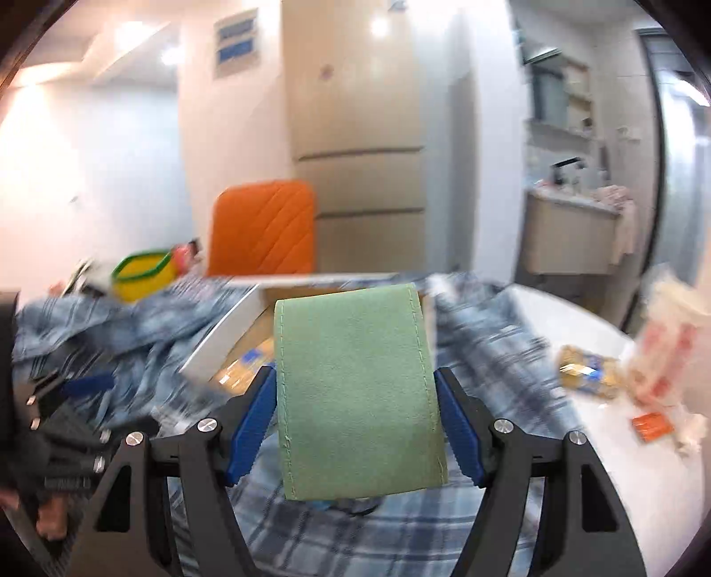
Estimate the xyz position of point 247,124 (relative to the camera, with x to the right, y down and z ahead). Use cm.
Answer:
(-63.8, -103.9, 128.1)

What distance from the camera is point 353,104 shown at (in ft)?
2.725

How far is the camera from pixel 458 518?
136 millimetres

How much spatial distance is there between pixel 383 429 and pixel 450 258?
162.1 centimetres

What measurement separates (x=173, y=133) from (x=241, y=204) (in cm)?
311.5

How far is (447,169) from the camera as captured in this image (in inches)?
54.92

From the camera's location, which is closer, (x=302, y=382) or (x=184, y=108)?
(x=302, y=382)

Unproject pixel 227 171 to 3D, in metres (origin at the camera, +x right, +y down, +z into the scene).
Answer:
(-0.798, -0.799, 1.431)

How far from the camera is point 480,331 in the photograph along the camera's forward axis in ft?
0.904

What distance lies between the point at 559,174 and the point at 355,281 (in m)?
1.645

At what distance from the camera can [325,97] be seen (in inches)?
32.30

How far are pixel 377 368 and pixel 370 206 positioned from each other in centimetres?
99.9

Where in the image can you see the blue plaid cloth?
(391, 536)

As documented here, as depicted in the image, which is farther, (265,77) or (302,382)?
(265,77)

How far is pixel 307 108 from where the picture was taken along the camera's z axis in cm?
84.3

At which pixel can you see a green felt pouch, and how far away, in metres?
(355,391), 0.109 metres

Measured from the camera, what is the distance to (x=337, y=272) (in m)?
1.181

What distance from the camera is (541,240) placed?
1.089 metres

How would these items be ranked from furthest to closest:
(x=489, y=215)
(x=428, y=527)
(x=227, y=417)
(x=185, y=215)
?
1. (x=185, y=215)
2. (x=489, y=215)
3. (x=428, y=527)
4. (x=227, y=417)
